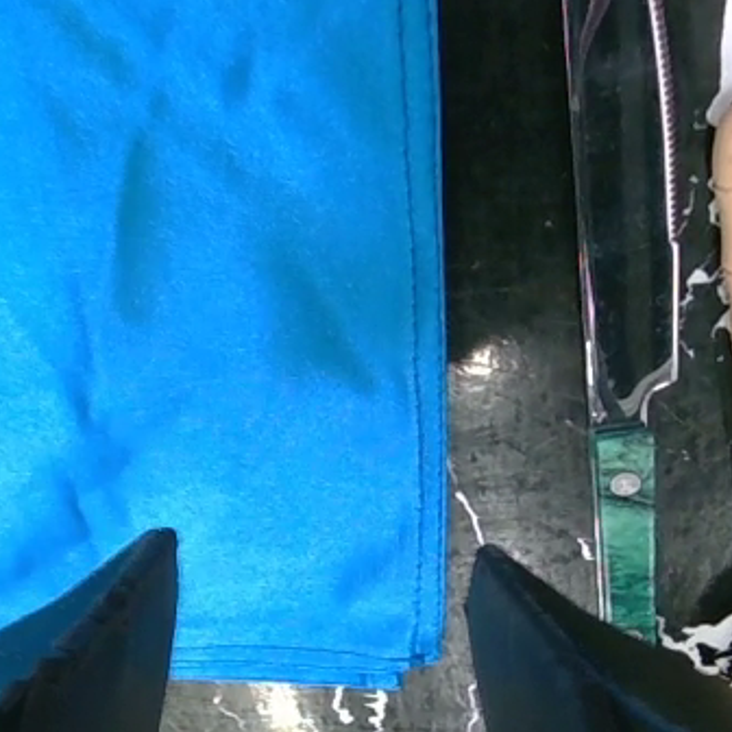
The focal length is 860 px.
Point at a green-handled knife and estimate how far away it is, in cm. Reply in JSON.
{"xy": [626, 530], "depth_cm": 18.7}
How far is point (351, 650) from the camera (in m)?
0.22
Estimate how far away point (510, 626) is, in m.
0.11
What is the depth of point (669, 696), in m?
0.08
